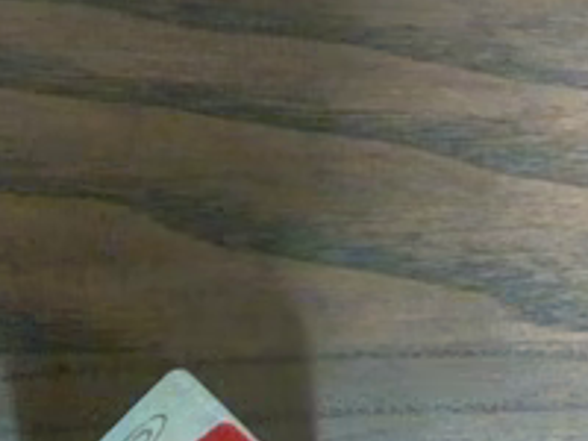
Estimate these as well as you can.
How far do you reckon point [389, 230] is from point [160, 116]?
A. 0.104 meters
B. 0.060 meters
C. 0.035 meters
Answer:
C.
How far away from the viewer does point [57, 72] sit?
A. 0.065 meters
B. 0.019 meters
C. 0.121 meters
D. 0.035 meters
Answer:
C.
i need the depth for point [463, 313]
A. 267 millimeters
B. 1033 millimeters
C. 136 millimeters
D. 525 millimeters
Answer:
C.
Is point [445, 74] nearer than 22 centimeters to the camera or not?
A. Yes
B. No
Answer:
A.
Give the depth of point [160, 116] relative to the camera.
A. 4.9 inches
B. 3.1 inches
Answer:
A.
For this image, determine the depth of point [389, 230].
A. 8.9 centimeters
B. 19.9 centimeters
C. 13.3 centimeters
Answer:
C.
